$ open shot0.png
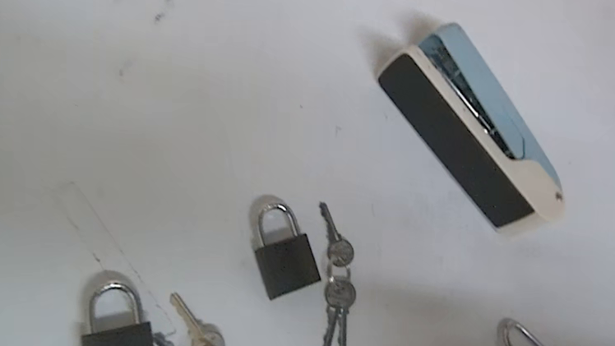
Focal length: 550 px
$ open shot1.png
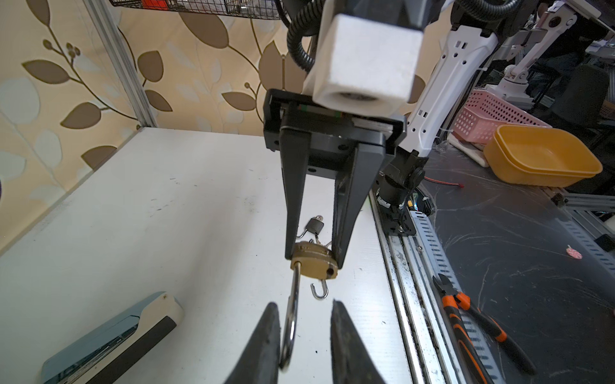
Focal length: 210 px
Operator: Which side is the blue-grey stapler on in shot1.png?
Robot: Left.
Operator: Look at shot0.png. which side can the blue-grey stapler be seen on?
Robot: Right.
